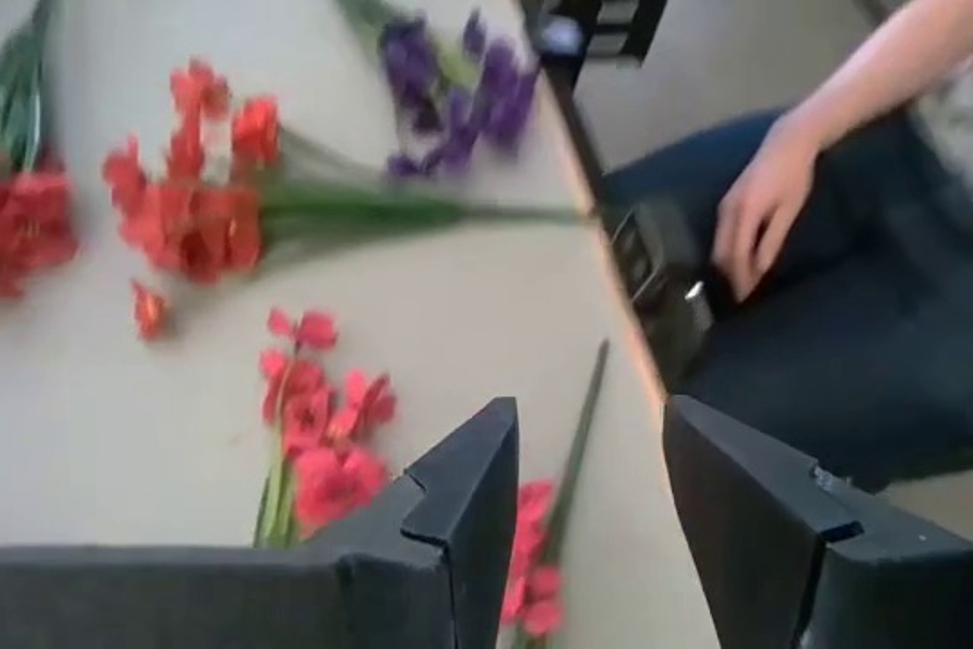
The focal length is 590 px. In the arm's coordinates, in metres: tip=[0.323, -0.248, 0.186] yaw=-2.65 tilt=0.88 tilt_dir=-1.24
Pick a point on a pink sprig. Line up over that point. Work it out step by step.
Pink sprig: pixel (314, 424)
Where the gripper would land: (482, 569)
Offset right in the picture: about -0.084 m
Offset up in the picture: about 0.061 m
Picture right, in the arm's axes = (cos(yaw), sin(yaw)) = (cos(-2.65), sin(-2.65)) = (-0.882, -0.472)
Picture up, in the arm's axes = (-sin(yaw), cos(yaw)) = (0.472, -0.882)
Move = offset right * picture right + offset up * picture up = -0.084 * (-0.882, -0.472) + 0.061 * (0.472, -0.882) = (0.103, -0.014) m
New position = tip + move = (0.323, -0.248) + (0.103, -0.014) = (0.426, -0.262) m
Length of the move = sqrt(0.103^2 + (-0.014)^2) = 0.104 m
Lined up already (within 0.02 m)? 0.104 >= 0.02, so no
